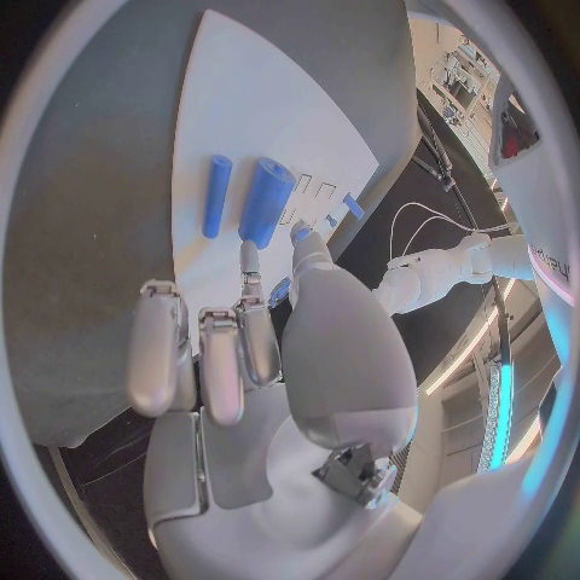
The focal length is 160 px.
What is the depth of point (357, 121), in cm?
14.9
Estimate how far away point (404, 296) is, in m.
0.31
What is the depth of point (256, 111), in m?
0.08
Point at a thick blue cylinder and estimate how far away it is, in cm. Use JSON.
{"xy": [272, 184], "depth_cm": 10.7}
